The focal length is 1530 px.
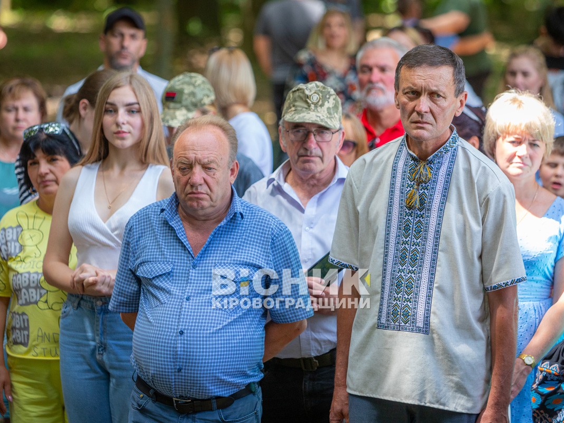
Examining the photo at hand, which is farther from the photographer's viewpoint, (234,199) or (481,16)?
(481,16)

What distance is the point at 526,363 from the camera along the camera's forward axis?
21.0 ft

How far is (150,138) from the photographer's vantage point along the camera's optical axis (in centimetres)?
730

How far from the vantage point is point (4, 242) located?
7759 mm

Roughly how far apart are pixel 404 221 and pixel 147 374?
1.24m

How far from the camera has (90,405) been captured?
270 inches

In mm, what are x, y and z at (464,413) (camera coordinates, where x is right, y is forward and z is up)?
(634, 5281, -701)

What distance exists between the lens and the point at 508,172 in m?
6.86

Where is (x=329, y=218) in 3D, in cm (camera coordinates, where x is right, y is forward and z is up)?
(22, 708, -3)

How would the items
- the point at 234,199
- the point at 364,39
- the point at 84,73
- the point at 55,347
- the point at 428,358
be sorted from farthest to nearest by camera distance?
the point at 84,73
the point at 364,39
the point at 55,347
the point at 234,199
the point at 428,358

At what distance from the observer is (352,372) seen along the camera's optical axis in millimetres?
5592

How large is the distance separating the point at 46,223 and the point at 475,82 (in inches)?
393

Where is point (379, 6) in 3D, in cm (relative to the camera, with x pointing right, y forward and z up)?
(244, 3827, 514)

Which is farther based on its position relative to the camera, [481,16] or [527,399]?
[481,16]

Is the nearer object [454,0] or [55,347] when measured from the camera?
[55,347]

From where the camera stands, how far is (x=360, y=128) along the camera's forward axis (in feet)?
29.3

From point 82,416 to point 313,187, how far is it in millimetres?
1539

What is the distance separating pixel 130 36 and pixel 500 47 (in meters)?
20.4

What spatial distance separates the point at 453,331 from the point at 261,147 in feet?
17.1

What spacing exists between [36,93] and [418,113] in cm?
521

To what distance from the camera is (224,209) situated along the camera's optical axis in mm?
6228

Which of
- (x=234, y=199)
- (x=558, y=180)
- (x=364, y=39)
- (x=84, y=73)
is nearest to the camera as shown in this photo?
(x=234, y=199)

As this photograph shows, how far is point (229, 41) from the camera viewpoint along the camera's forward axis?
34.5m
